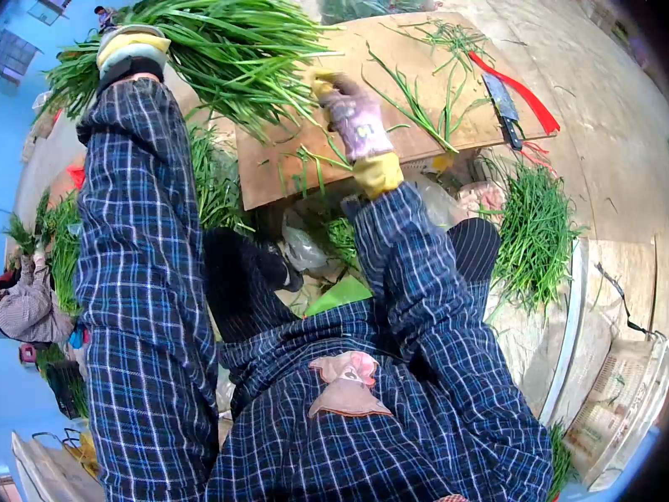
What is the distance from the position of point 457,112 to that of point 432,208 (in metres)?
0.314

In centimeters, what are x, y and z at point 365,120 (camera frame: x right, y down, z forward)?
(4.0, -15.4, 27.6)

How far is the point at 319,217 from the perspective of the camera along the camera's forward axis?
2.775 feet

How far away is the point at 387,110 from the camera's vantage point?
21.44 inches

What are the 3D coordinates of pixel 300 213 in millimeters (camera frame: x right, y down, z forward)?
(-115, -127, 862)

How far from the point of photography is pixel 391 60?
0.561 m

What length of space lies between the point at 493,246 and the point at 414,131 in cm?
31.1

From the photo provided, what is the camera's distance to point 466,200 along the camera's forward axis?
32.19 inches

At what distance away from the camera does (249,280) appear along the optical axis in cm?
49.1

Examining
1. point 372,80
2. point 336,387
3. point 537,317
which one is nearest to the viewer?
point 336,387

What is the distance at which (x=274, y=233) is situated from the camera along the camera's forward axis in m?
0.947

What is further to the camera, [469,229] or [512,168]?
[512,168]

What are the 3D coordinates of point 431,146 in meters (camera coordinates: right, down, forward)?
(0.226, -0.235, 0.520)

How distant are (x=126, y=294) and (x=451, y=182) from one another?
0.984m

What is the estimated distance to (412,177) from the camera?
0.733 m

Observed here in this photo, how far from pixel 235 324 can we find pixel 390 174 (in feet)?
1.292

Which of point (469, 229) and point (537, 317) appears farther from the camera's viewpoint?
point (537, 317)

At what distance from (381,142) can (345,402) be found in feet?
0.919

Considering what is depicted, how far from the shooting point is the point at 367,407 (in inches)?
7.52

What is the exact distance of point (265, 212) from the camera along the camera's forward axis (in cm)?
97.8

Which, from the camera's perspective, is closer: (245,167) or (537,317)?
(245,167)

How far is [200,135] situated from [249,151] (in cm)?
23.2

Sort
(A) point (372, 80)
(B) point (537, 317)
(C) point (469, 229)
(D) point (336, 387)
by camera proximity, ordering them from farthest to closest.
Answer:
(B) point (537, 317) > (A) point (372, 80) > (C) point (469, 229) > (D) point (336, 387)
